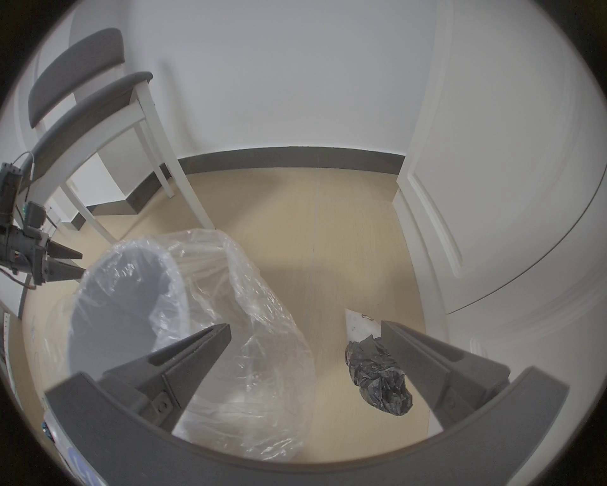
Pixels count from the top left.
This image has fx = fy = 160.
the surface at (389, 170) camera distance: 62 centimetres.
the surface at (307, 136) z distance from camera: 56 centimetres.
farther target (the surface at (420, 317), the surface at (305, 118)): The surface at (305, 118).
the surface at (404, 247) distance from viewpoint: 41 centimetres.
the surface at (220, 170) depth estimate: 69 centimetres.
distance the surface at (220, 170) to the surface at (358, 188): 63 centimetres.
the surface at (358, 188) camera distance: 57 centimetres.
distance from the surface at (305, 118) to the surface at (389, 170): 41 centimetres.
